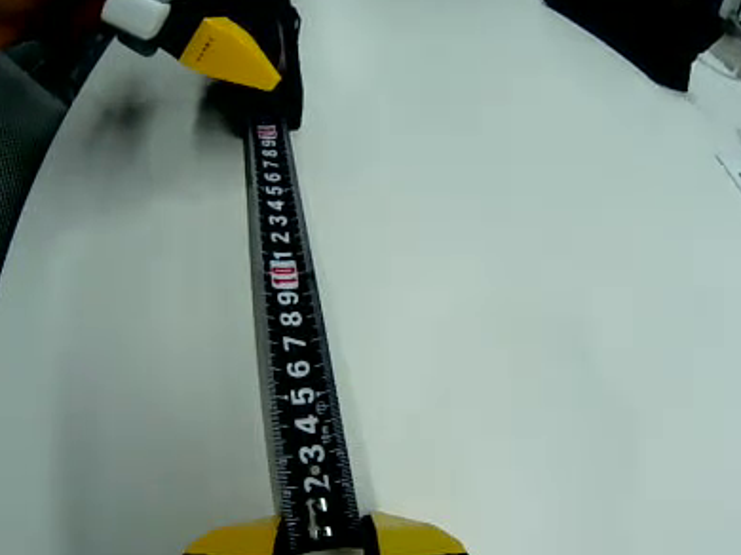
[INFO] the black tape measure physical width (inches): 1
